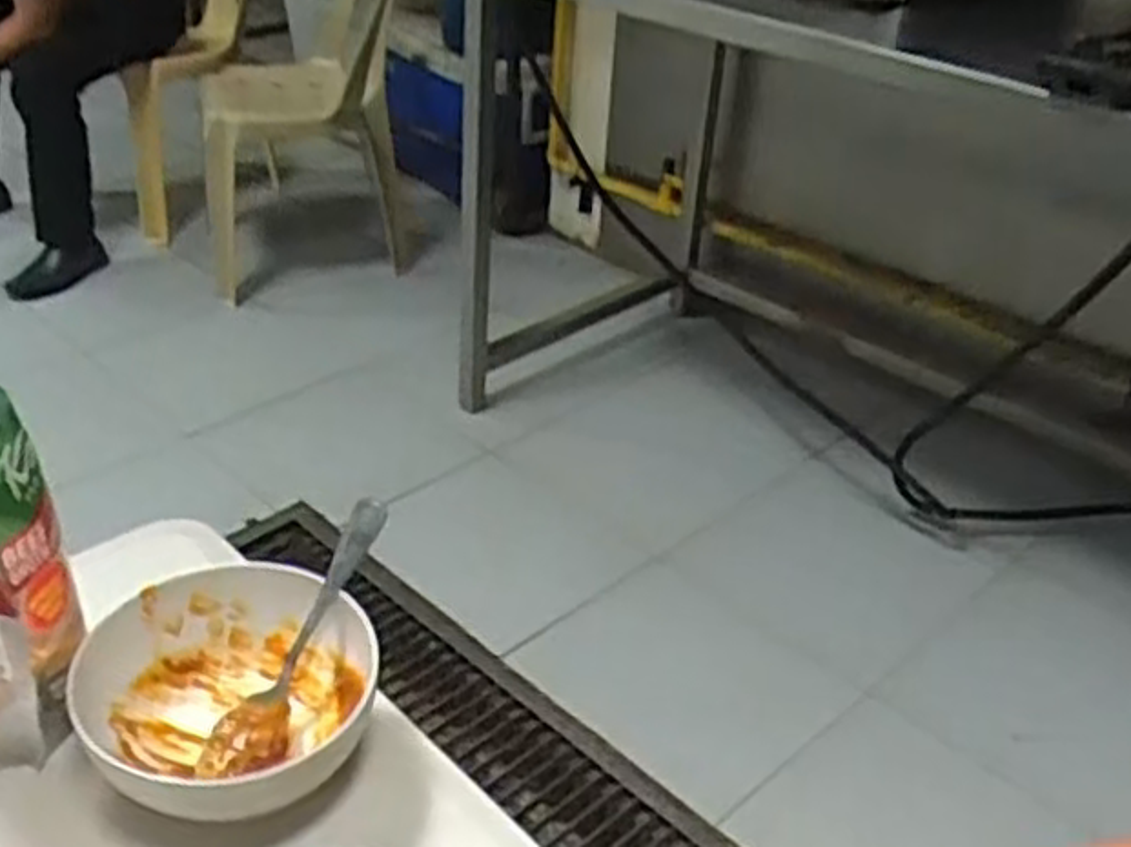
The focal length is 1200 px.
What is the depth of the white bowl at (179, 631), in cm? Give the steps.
Edge pixels: (67, 690), (376, 690)
Actual size ≈ 17.0 cm
Size in pixels = 376 − 67 = 309 px
Depth = focal length × actual size ÷ size in pixels = 1200 × 17.0 ÷ 309 = 66.0 cm
